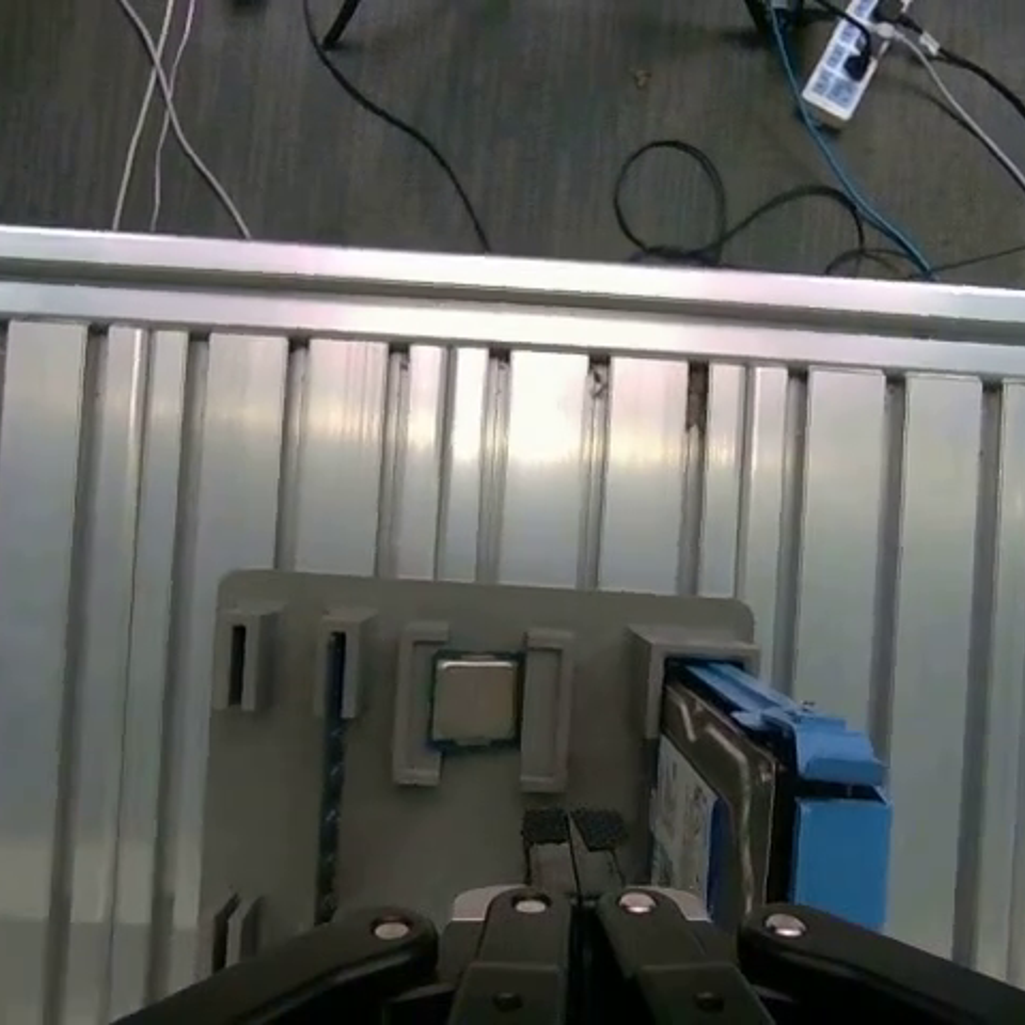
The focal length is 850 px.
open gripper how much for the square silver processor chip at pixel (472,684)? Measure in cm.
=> about 3 centimetres
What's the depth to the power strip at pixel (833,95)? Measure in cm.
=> about 118 centimetres
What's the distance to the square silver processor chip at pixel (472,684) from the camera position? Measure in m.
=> about 0.32 metres
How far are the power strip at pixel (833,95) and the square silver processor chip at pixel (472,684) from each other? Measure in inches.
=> about 47 inches
